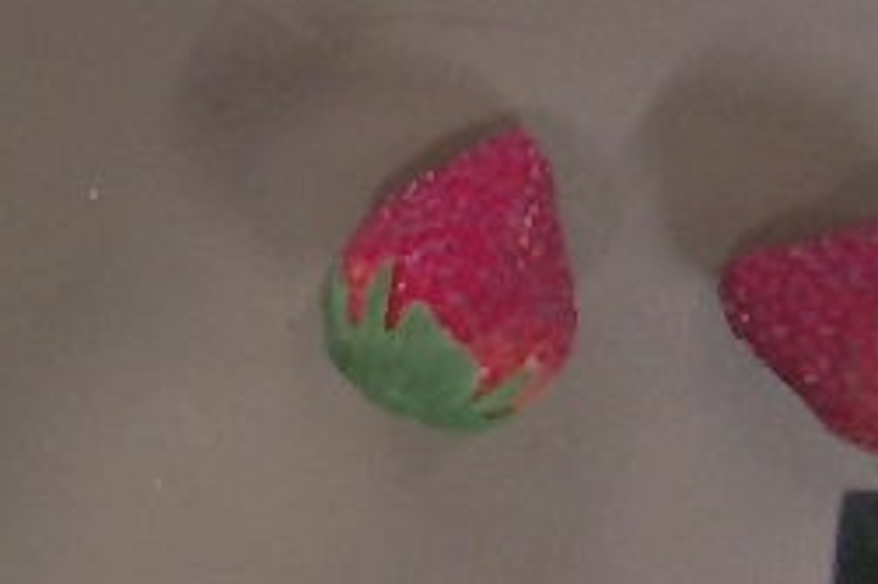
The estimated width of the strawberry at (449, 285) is 3 cm.
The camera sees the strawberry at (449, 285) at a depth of 19 cm.
